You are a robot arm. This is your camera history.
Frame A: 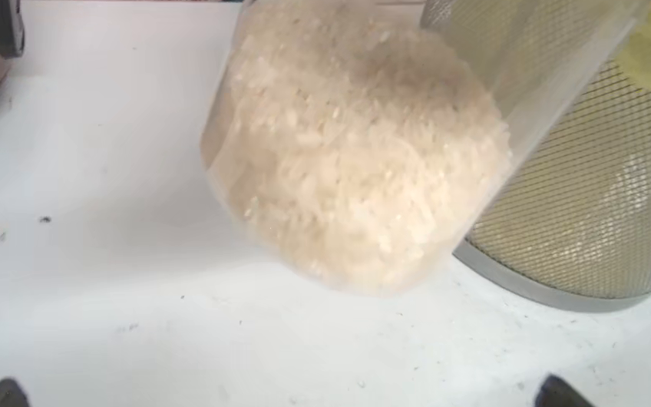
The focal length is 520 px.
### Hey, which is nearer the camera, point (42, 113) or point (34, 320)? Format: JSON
{"answer": "point (34, 320)"}

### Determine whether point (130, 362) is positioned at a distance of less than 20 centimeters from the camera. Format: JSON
{"answer": false}

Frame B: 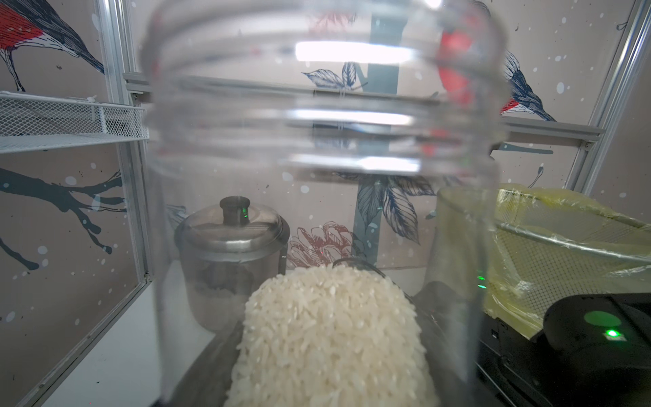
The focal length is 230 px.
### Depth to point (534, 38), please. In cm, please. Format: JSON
{"answer_cm": 58.5}

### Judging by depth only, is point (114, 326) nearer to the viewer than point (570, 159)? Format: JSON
{"answer": true}

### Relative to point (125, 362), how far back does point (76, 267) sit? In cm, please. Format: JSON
{"answer_cm": 6.2}

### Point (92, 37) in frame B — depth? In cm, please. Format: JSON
{"answer_cm": 43.0}

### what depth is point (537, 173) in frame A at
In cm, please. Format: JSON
{"answer_cm": 30.2}

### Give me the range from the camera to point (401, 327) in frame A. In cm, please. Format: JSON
{"answer_cm": 32.4}

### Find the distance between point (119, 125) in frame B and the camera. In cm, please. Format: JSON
{"answer_cm": 42.4}

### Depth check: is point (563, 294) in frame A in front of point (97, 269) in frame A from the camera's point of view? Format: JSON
{"answer": false}

